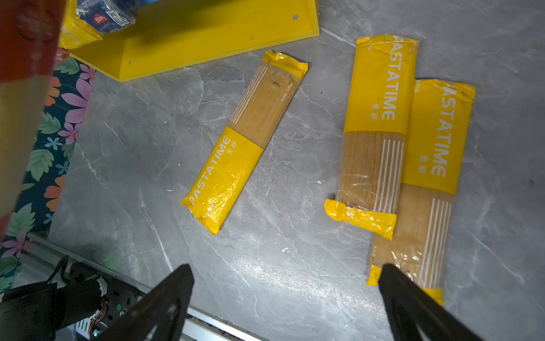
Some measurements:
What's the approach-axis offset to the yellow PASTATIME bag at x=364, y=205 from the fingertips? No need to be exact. 13 centimeters
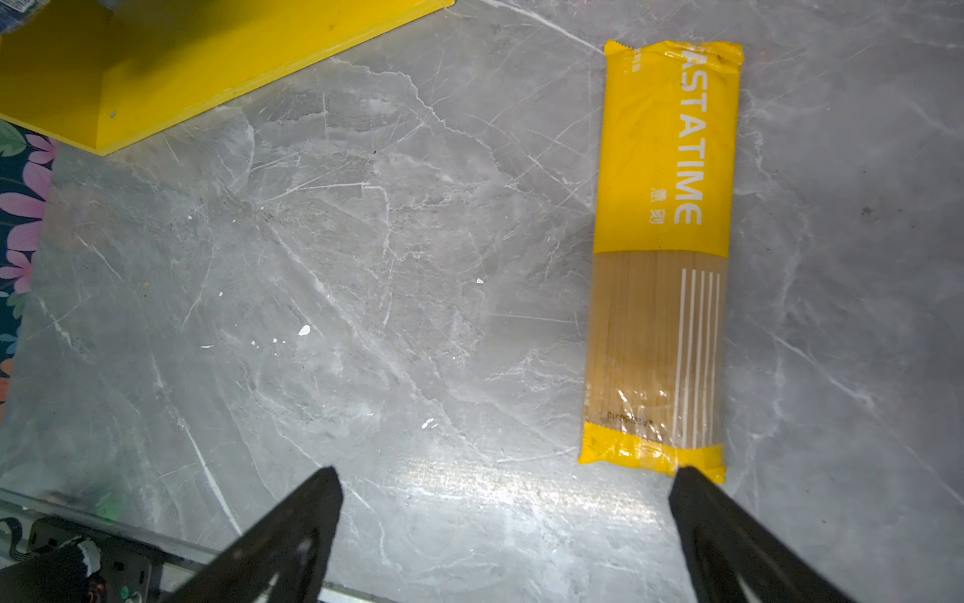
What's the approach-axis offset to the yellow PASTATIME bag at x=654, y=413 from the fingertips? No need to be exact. 8 centimeters
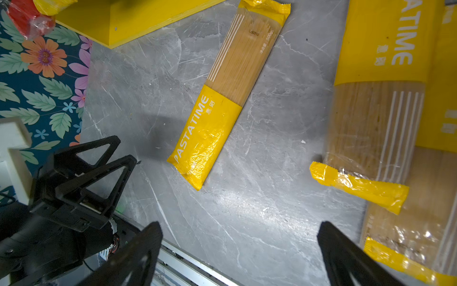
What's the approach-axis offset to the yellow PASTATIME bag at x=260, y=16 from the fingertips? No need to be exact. 24 centimeters
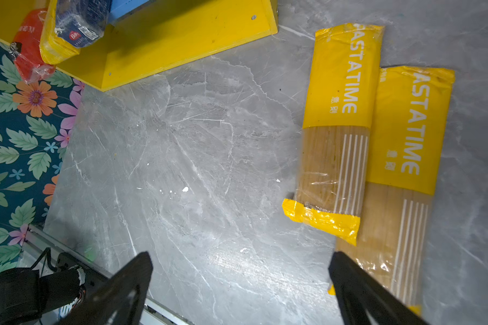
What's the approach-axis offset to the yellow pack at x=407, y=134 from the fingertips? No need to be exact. 13 centimeters
